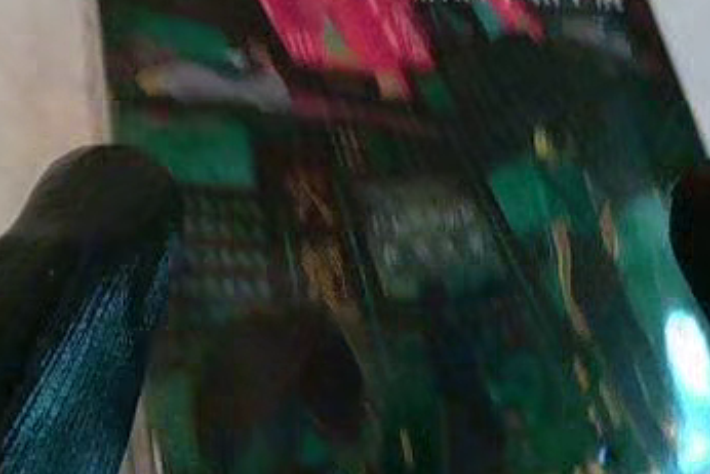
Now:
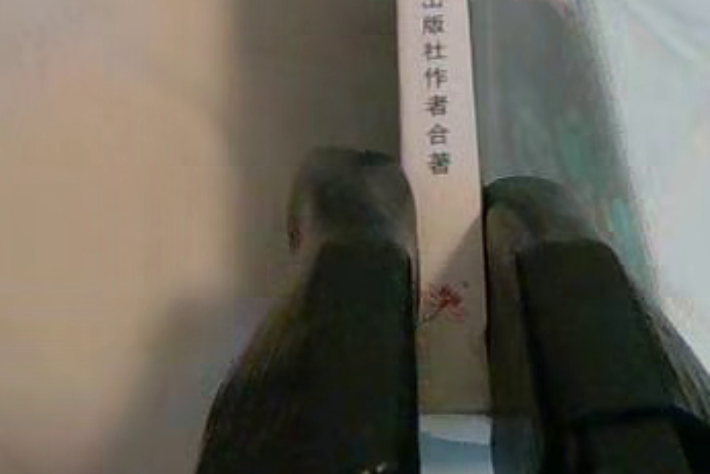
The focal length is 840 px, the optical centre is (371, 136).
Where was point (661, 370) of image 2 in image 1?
on the gripper
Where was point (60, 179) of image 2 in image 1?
out of view
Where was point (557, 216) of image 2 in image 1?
on the gripper
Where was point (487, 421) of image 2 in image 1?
on the gripper
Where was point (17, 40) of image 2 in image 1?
out of view
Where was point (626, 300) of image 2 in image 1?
on the gripper
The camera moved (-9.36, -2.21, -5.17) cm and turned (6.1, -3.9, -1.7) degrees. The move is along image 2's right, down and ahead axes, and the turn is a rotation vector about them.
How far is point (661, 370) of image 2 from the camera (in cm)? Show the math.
In image 1: it moves with the camera, so can't triangulate
Depth by eye ≈ 6.5 cm
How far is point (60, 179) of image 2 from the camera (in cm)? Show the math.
In image 1: out of view, so can't triangulate
Depth by eye ≈ 16.0 cm
